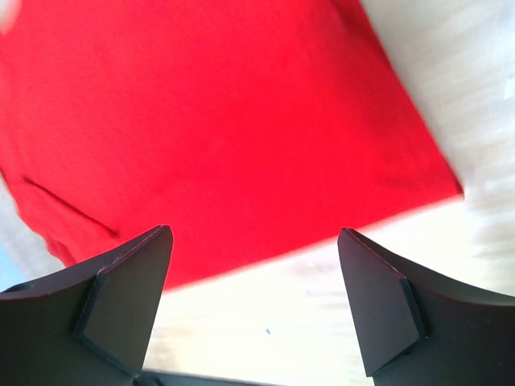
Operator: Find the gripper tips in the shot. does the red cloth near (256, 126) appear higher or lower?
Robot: Higher
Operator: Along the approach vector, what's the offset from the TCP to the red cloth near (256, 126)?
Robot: 113 millimeters
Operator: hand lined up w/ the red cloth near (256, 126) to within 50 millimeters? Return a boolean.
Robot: True
